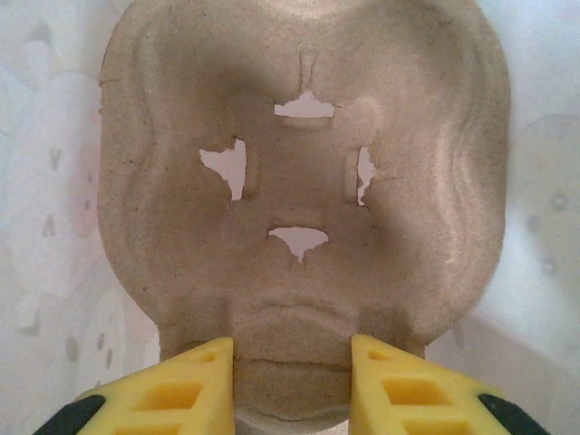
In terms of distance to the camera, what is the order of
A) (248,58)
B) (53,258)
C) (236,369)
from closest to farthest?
1. (236,369)
2. (248,58)
3. (53,258)

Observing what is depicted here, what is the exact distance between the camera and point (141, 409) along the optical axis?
0.064 metres

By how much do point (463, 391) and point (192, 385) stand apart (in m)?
0.051

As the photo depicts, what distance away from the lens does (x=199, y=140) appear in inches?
4.22

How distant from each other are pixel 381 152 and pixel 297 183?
30mm

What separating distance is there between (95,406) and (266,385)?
0.041m

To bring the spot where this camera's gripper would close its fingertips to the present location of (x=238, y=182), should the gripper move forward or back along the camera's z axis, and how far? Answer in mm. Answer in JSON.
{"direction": "forward", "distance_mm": 31}

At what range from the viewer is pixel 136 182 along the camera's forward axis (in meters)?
0.089

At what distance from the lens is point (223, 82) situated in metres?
0.112

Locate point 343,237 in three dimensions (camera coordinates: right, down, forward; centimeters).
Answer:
(1.9, 0.6, 12.4)

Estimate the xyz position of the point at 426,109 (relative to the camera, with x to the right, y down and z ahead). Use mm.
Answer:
(38, -31, 100)

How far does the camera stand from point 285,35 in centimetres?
10.1

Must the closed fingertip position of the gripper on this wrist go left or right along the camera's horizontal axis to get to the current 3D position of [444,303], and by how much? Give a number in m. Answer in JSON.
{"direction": "right", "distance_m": 0.039}

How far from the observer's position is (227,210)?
0.122m

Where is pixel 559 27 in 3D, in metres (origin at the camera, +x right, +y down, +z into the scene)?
(0.171, -0.123, 0.224)

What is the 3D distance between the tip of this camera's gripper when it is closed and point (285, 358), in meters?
0.005

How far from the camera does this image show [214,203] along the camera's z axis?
116mm

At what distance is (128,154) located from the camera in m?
0.088

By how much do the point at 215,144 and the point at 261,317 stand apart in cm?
5.8

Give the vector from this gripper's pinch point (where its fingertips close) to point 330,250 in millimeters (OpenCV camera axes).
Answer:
(13, -26, 26)

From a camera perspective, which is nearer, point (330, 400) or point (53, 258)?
point (330, 400)

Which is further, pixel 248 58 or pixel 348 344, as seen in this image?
pixel 248 58

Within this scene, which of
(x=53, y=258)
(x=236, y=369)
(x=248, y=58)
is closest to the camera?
(x=236, y=369)

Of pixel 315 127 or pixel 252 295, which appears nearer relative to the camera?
pixel 252 295

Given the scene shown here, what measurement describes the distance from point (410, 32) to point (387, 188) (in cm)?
4.4

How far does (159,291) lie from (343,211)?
6.6 cm

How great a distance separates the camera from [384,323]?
97mm
